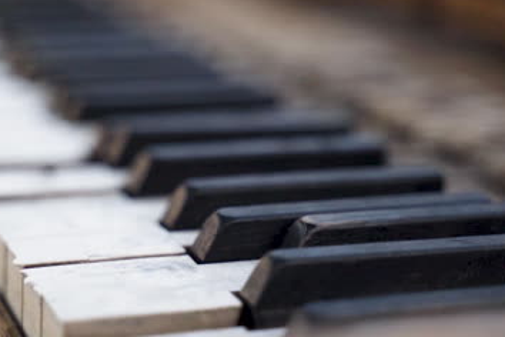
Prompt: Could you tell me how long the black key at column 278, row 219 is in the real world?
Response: 0.077m.

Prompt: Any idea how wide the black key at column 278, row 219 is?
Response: 0.010m.

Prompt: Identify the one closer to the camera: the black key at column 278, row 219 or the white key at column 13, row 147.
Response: The black key.

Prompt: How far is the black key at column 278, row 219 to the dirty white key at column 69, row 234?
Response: 0.059m.

